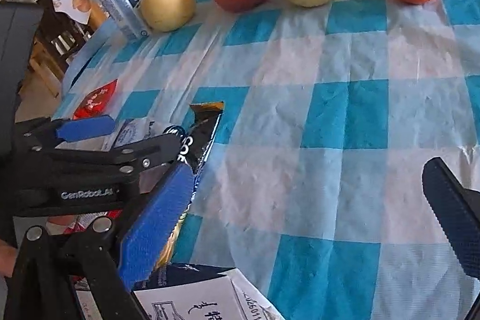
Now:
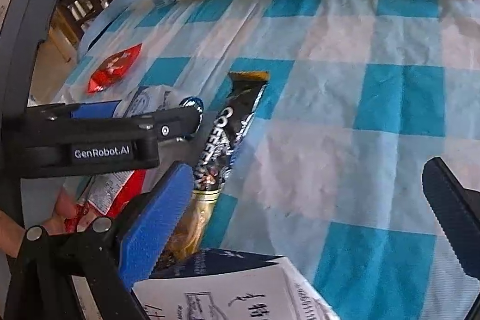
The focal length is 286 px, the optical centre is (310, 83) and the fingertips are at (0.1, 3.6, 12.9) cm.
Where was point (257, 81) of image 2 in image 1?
[214, 110]
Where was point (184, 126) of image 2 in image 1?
[165, 154]
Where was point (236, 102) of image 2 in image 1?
[196, 132]
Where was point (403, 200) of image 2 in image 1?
[347, 211]
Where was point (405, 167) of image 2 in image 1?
[349, 181]
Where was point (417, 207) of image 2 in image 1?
[361, 217]
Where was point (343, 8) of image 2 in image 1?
[295, 30]
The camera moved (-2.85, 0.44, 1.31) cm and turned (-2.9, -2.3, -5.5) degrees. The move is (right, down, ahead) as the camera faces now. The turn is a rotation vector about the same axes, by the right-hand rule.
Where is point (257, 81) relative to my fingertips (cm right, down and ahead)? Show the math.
In image 1: (214, 110)
Lens distortion: too large to triangulate
Depth by eye ≈ 18.9 cm
Right of the camera = (x − centre x) × depth / focal length = (257 − 310) × 18.9 / 286 = -3.5 cm
Down from the camera = (y − centre y) × depth / focal length = (81 − 83) × 18.9 / 286 = -0.1 cm
Offset = (right, down, depth) − fingertips = (-3.5, -0.1, 18.9) − (0.1, 3.6, 12.9) = (-3.6, -3.7, 6.0) cm
Would closing now pinch that exact spot? no
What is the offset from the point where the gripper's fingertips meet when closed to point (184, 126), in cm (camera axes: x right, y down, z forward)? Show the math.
In image 1: (165, 154)
Lens distortion: too large to triangulate
Depth by eye ≈ 16.7 cm
Right of the camera ≈ -7.9 cm
Down from the camera ≈ 2.7 cm
Offset = (right, down, depth) − fingertips = (-7.9, 2.7, 16.7) − (0.1, 3.6, 12.9) = (-8.0, -0.9, 3.8) cm
Would closing now pinch that exact spot? no
